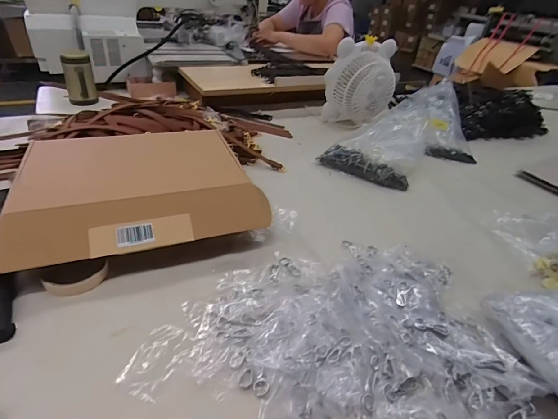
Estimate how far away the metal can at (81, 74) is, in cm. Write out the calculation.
Endpoints: (73, 50), (85, 105)
True span ~ 18.3 cm
Span in the image = sqrt((85 - 73)**2 + (105 - 50)**2) = 56 px
Focal length ~ 340 px
Depth = focal length * true span / span in the image = 340 * 18.3 / 56 = 111.1 cm
